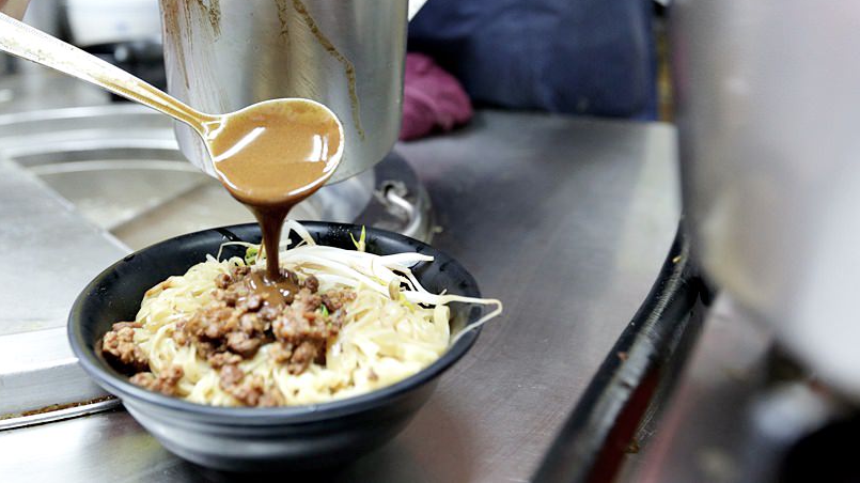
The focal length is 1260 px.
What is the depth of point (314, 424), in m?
0.393
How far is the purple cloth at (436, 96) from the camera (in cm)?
74.6
